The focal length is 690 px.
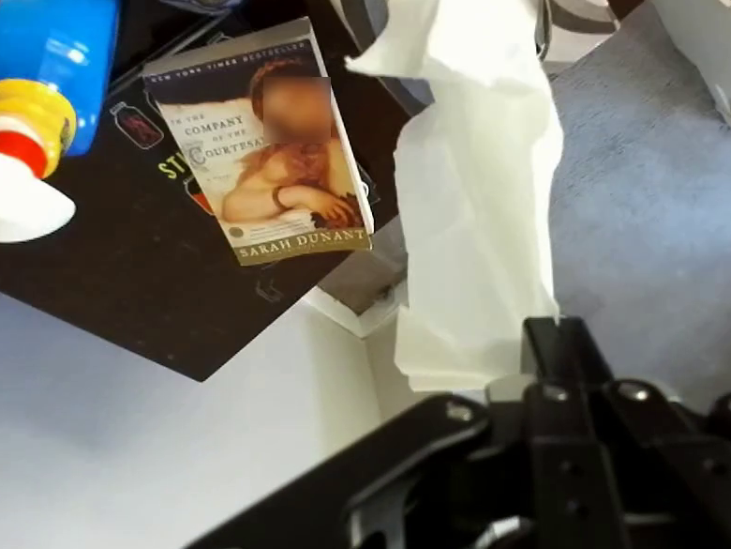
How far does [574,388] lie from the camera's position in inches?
4.97

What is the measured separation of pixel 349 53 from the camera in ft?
1.991

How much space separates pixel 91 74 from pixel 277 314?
37.8cm

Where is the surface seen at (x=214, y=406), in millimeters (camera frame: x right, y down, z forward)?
(-263, 233, 1242)

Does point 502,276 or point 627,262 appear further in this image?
point 627,262

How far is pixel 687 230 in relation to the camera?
1.893 m

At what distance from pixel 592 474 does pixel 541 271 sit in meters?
0.084

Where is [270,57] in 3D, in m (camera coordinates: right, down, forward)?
(-0.071, -0.165, 0.535)

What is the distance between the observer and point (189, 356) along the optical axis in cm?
81.5

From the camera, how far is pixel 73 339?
3.609ft

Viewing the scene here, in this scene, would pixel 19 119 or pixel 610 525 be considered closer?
pixel 610 525

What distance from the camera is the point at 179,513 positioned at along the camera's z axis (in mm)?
1038

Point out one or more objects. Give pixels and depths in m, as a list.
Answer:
- stain-remover spray bottle (66,46): 0.454 m
- striped tissue box (580,7): 0.330 m
- Sarah Dunant paperback (261,163): 0.596 m
- white tissue (477,211): 0.185 m

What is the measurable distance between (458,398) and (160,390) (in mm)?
1117

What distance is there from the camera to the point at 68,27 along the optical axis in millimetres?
460

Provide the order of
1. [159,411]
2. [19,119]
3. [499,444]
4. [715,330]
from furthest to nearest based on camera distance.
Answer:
[715,330] > [159,411] > [19,119] > [499,444]

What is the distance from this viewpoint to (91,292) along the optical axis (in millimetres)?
736

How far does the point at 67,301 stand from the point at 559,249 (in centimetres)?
140.6
